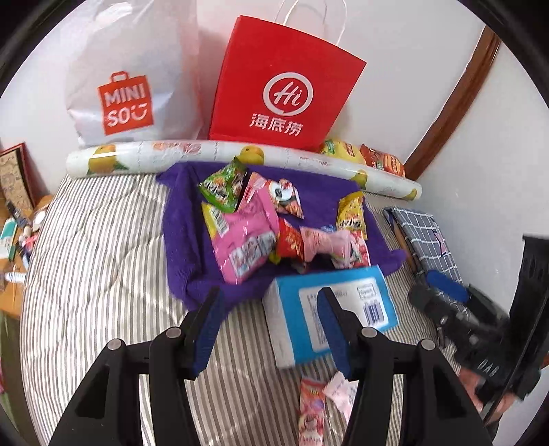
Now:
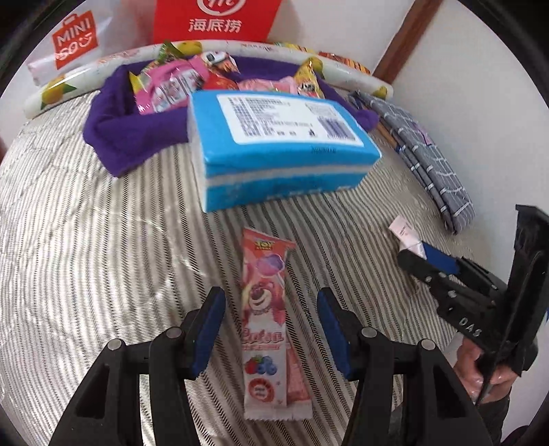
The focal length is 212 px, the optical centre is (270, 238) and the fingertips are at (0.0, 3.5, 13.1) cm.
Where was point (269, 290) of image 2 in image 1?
[316, 419]
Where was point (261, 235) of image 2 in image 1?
[311, 382]
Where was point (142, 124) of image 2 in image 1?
[230, 295]
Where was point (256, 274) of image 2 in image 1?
[309, 409]
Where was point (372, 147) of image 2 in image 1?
[393, 320]
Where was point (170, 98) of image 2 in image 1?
[248, 260]
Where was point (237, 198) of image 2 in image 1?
[299, 358]
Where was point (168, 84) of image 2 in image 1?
[247, 244]
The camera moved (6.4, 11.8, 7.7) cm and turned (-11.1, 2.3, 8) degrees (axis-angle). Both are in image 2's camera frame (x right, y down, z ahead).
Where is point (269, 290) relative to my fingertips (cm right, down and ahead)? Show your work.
Same point in image 1: (316, 419)
Lens distortion: too large to triangulate
Depth by eye ≈ 11.2 cm
Right of the camera = (x - centre x) * depth / focal length = (269 - 270) * 11.2 / 212 = -0.1 cm
Down from the camera = (y - centre y) * depth / focal length = (290 - 238) * 11.2 / 212 = 2.7 cm
From the fingertips = (right, down, depth) - fingertips = (-0.1, 2.7, 11.2) - (0.0, 3.5, 13.1) = (-0.1, -0.8, -1.9) cm
If I closed now, would that point be between the fingertips? maybe
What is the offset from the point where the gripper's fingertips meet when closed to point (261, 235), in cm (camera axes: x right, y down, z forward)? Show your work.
Same point in image 1: (311, 382)
Lens distortion: too large to triangulate
Depth by eye ≈ 14.7 cm
Right of the camera = (x - centre x) * depth / focal length = (261 - 270) * 14.7 / 212 = -0.6 cm
Down from the camera = (y - centre y) * depth / focal length = (235 - 238) * 14.7 / 212 = -0.2 cm
From the fingertips = (right, down, depth) - fingertips = (-0.6, -0.2, 14.7) - (0.0, 3.5, 13.1) = (-0.6, -3.7, 1.6) cm
If I closed now, would that point be between the fingertips? no
